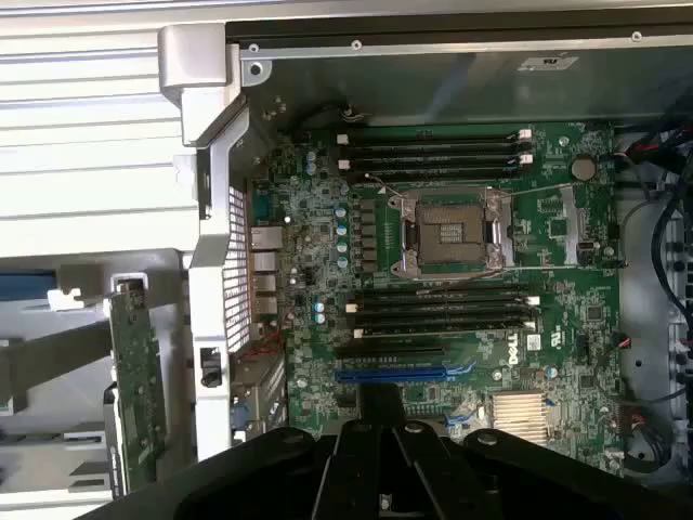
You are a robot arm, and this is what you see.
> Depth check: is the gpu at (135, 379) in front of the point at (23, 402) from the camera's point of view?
Yes.
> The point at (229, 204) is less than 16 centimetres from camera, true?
No.
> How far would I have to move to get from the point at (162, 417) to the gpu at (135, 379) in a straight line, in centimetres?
5.8 centimetres
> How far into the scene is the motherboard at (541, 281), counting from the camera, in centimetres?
It's about 35.5 centimetres away.
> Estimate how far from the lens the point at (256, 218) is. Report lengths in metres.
The camera is 0.343 metres from the point at (256, 218).
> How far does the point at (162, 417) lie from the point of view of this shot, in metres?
Around 0.357 metres.
